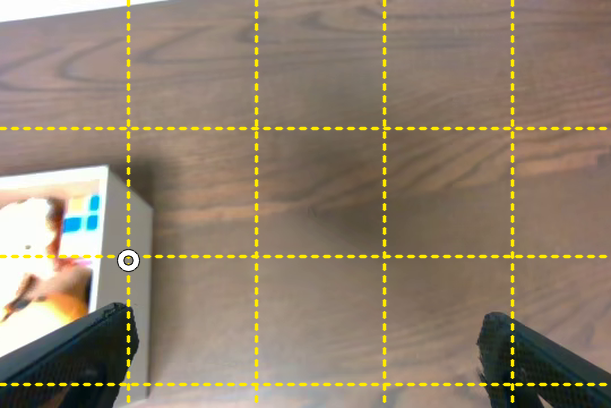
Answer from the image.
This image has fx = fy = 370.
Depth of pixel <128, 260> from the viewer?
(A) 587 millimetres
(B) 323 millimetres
B
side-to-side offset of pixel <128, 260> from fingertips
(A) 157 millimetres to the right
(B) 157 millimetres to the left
B
